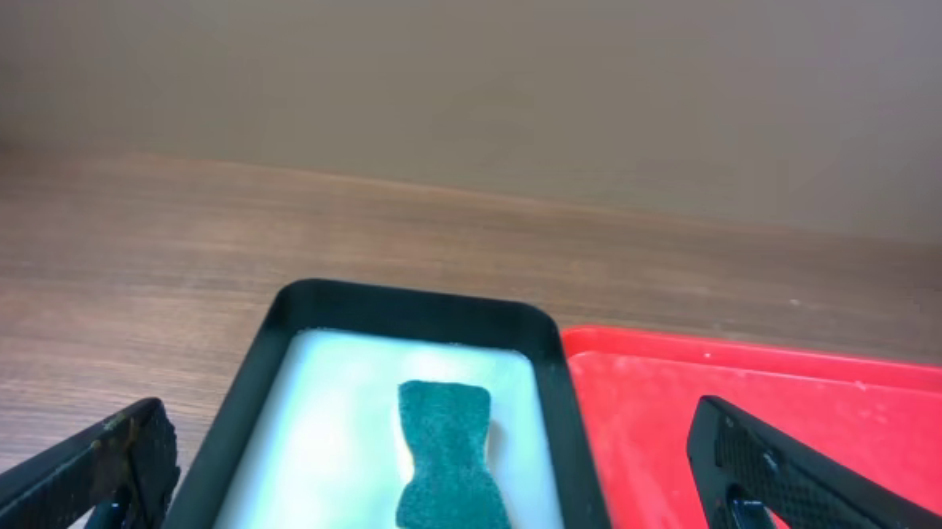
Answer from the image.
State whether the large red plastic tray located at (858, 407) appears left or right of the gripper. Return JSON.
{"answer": "right"}

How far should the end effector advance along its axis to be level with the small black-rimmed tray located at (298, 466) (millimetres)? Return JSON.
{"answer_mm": 122}

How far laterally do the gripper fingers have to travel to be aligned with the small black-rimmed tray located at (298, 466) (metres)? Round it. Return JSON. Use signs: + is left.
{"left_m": 0.07}

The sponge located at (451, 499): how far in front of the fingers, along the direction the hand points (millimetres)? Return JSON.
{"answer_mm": 90}

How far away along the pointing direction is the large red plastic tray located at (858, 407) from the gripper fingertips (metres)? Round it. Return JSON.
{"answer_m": 0.21}

